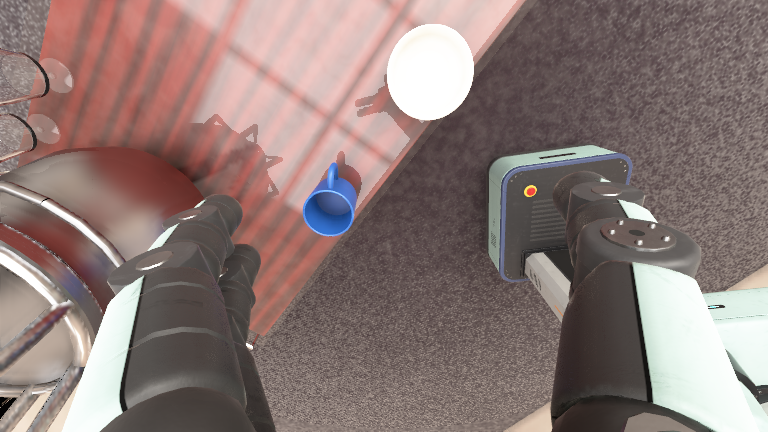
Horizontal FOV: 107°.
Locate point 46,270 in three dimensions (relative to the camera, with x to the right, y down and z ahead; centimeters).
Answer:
(-36.9, 6.0, 31.6)

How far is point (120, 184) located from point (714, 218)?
7.566ft

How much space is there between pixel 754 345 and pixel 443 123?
3.507 feet

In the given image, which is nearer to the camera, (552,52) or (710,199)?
(552,52)

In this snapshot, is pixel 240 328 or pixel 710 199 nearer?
pixel 240 328

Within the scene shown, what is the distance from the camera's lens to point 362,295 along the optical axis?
168.6 cm

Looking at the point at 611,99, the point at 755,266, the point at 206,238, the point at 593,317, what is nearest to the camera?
the point at 593,317

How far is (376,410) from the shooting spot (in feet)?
7.027

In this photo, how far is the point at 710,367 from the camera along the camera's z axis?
1.96 inches

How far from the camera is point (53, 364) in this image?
380mm

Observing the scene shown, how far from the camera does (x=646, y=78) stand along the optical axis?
3.911ft

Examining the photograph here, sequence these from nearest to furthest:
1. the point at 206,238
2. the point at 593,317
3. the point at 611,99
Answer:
1. the point at 593,317
2. the point at 206,238
3. the point at 611,99

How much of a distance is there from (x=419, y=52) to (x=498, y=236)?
3.172 feet

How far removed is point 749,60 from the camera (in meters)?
1.161

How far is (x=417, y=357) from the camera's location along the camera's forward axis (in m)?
1.900

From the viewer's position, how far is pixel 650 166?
4.422ft

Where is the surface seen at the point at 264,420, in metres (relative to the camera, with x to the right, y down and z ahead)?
(-0.031, 0.054, 0.076)

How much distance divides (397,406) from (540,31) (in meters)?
2.393

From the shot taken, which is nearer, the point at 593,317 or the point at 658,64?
the point at 593,317

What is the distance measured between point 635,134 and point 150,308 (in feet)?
5.698

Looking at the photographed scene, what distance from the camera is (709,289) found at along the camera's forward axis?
1.645 meters

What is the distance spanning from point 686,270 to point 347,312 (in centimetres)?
178.8

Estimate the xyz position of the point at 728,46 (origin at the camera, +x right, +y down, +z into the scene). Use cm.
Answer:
(136.1, -67.0, 114.2)
